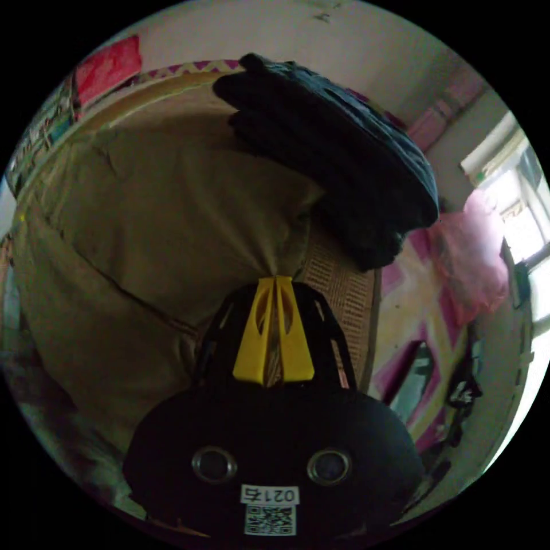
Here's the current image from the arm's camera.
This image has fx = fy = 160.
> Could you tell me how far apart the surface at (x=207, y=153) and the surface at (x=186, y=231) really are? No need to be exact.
18 cm.
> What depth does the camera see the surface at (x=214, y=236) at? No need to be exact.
19 cm.
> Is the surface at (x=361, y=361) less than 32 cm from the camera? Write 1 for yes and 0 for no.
1
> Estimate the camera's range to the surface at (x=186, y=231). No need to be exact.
19 cm.
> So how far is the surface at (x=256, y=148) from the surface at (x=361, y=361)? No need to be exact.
38 cm.
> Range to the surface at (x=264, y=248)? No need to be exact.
20 cm.
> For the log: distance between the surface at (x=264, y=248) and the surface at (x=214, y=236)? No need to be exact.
7 cm.
